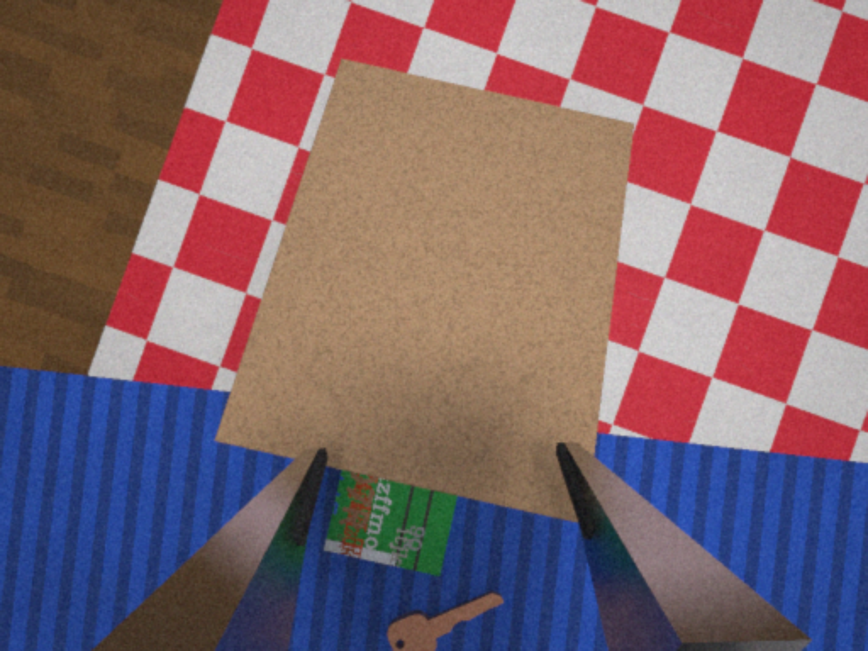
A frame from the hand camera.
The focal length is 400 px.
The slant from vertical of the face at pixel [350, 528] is 90°.
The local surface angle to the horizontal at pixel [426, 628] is 4°.
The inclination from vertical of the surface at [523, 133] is 77°.
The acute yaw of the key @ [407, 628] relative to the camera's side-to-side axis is 23°.
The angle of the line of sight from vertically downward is 0°.
